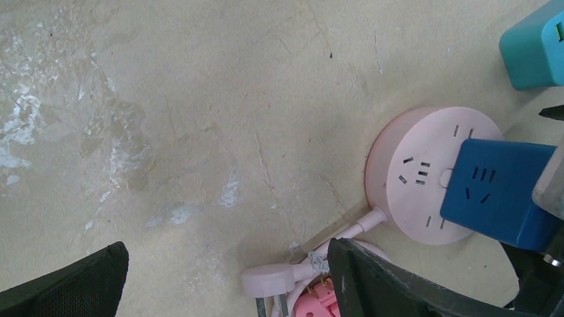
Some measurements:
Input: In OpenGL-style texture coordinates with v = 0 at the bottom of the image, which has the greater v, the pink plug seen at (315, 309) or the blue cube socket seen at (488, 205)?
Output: the blue cube socket
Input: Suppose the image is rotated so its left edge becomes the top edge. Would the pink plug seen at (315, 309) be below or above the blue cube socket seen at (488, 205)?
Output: above
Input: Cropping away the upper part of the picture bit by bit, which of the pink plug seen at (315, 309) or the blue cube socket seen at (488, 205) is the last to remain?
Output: the pink plug
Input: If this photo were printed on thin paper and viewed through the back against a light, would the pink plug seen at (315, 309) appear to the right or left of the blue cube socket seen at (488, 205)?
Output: right
